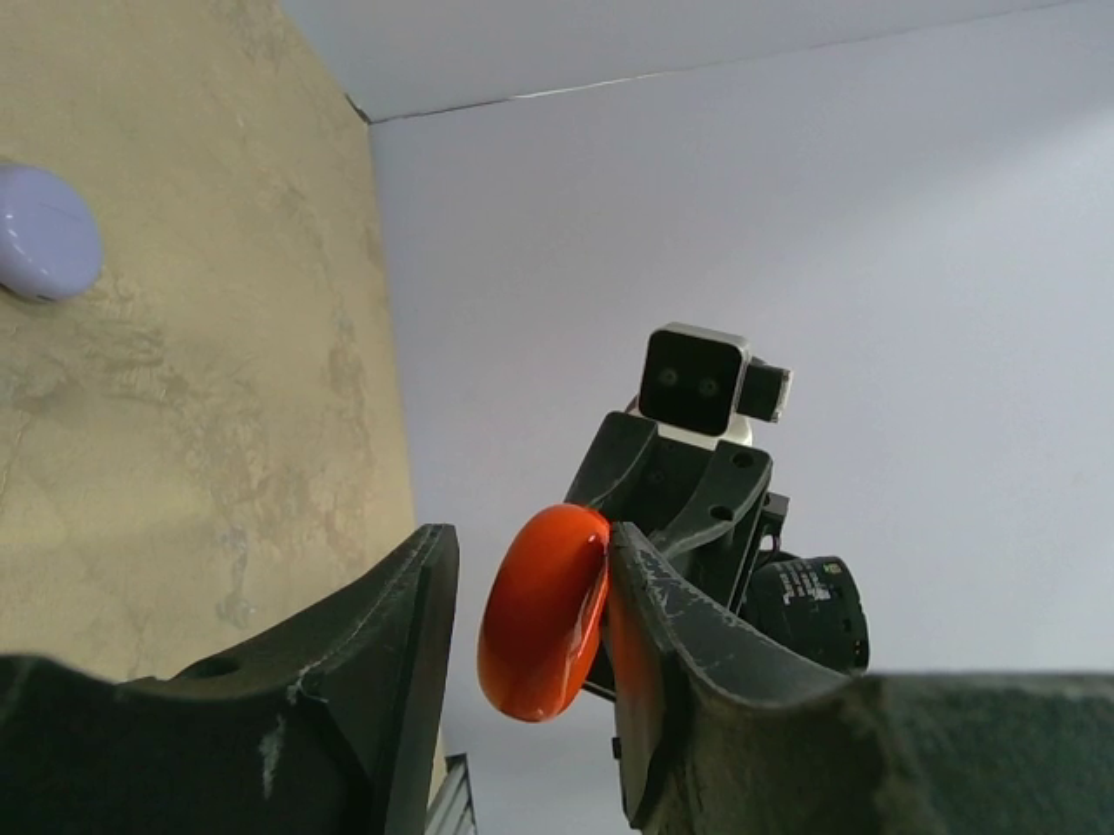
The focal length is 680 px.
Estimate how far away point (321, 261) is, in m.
0.56
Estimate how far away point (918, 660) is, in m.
0.72
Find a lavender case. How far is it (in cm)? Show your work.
Position in the image: (39, 232)
Edges: (51, 173), (51, 300)
Apparent span = 300 - 173 = 127 px
Actual span ≈ 4.8 cm
Distance = focal length × actual span / apparent span = 680 × 4.8 / 127 = 25.7 cm
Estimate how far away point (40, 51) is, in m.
0.28
